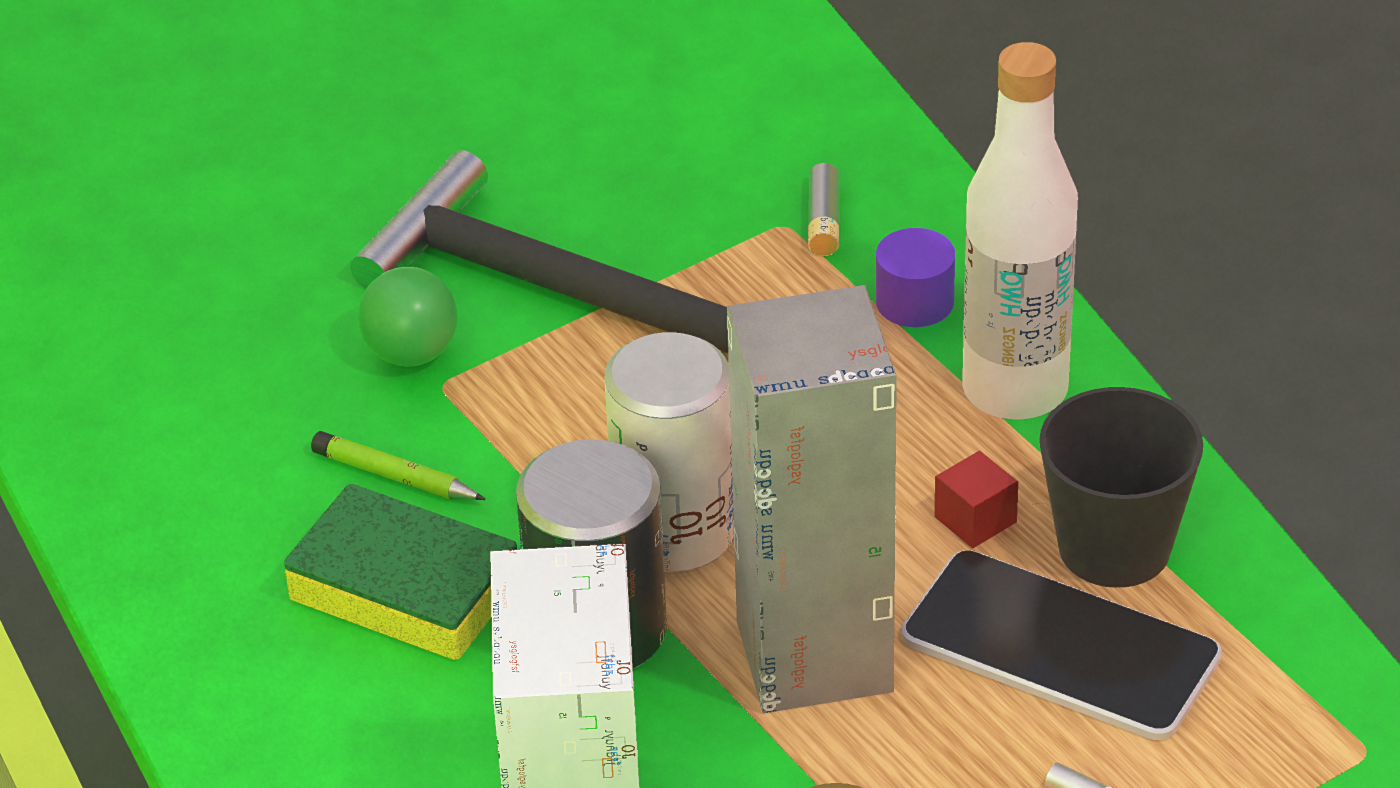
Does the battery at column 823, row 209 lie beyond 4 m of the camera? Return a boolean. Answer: False
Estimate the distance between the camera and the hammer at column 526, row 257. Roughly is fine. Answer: Around 2.3 m
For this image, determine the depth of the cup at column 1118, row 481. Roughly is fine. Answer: Around 2.1 m
